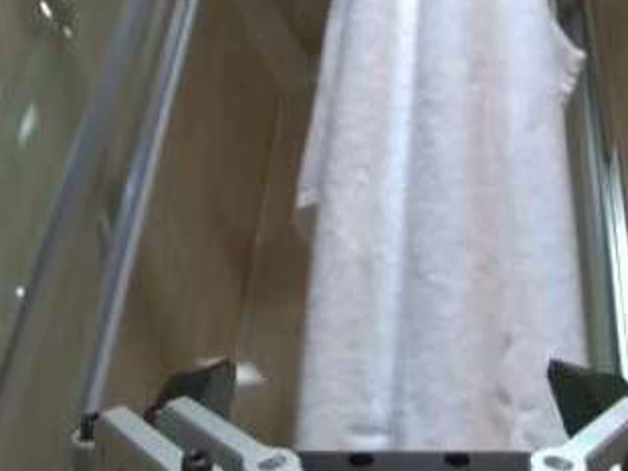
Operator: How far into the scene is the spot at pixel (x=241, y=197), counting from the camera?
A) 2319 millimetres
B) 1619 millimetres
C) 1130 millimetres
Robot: B
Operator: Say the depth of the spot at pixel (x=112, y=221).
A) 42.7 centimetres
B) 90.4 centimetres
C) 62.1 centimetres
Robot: C
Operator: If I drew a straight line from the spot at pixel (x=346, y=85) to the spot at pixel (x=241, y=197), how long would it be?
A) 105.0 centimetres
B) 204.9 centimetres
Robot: A
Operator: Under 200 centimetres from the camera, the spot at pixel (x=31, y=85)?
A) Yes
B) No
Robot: A
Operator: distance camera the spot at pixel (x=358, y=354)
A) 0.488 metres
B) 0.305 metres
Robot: A
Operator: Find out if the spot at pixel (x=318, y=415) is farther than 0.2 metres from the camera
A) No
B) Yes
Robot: B
